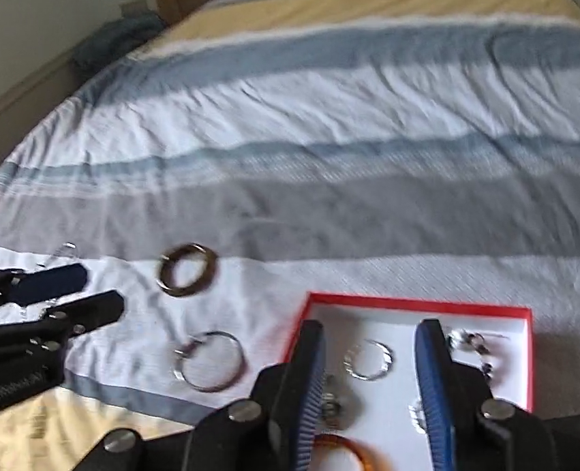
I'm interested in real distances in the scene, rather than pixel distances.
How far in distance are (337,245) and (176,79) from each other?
35.39 inches

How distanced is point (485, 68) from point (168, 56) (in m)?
1.056

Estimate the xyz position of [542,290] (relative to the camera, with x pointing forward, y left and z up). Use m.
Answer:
(0.353, -0.244, -0.057)

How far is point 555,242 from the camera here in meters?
0.393

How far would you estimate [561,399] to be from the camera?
0.275 meters

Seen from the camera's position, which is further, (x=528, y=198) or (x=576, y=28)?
(x=576, y=28)

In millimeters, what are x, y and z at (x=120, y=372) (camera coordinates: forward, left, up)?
(414, 189, -147)

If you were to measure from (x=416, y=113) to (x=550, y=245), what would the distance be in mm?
364

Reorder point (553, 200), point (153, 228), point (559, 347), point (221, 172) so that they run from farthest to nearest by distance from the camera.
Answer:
point (221, 172) → point (153, 228) → point (553, 200) → point (559, 347)

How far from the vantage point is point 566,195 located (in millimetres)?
440

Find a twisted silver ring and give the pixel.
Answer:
[371,360]

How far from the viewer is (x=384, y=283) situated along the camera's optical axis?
1.368ft

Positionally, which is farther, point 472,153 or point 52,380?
point 472,153

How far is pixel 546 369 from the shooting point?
0.984 ft

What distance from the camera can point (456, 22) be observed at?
41.07 inches

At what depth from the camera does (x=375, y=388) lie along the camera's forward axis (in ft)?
1.127

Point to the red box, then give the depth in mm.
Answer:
(528,363), 284 mm

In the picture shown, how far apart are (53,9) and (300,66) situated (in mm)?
1579

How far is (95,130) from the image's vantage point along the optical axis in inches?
38.46
